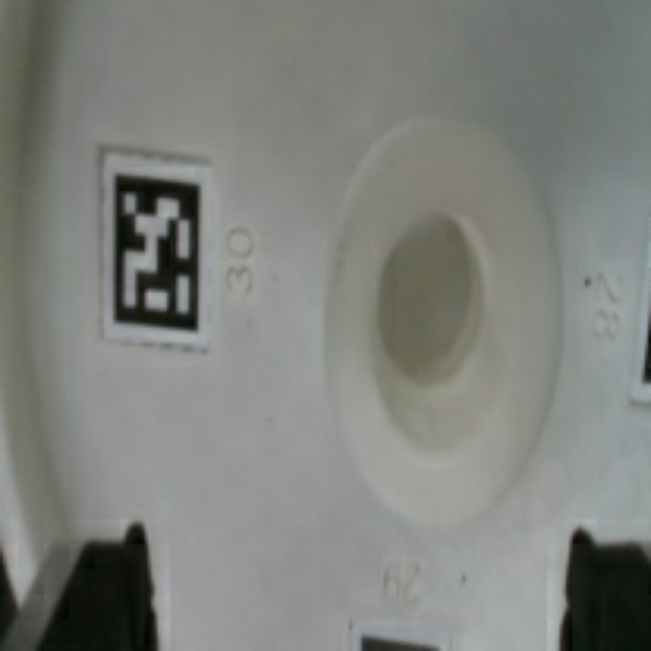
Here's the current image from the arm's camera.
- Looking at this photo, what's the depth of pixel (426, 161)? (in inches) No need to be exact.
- 4in
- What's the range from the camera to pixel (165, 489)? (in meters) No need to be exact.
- 0.13m
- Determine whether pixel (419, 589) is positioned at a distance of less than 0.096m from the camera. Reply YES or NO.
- NO
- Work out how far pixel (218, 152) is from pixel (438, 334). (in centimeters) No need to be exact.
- 6cm
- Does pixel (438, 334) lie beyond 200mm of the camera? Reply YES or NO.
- NO
